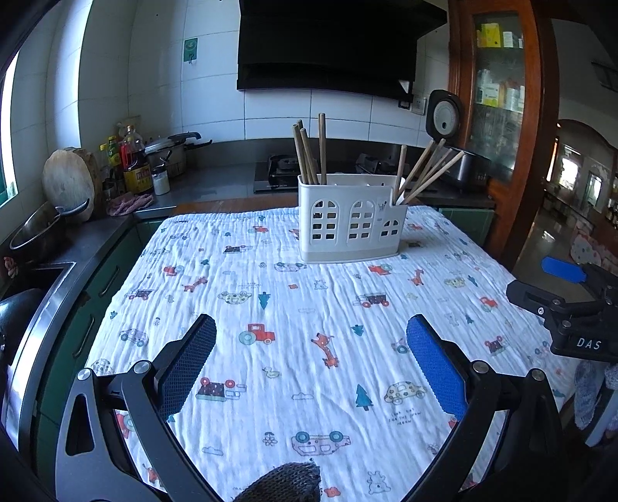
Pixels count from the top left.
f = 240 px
Is the table located at <309, 367> or is the utensil holder located at <352, 220> the farther one from the camera? Tell me briefly.
Probably the utensil holder.
So how far away from us is pixel <316, 337> in this picture, in centimetres? A rough figure will do. Tell me briefly.
Somewhere near 29 centimeters.
Tell me the distance from the viewpoint to pixel <224, 303>. Use centimetres. A rough figure will do. Tell me briefly.
Around 33 centimeters.
How much distance separates the camera from pixel <252, 272>, in centimetres? A rough figure will do. Answer in a sentence.
Its depth is about 40 centimeters.
How far is pixel <342, 237> from where the picture was taken, in centimetres? A rough figure will do. Answer in a sentence.
It's roughly 40 centimeters from the lens.
Distance of pixel <226, 187> from the lens, in centimetres? A rough figure will do. Answer in a sentence.
The camera is 80 centimeters from pixel <226, 187>.
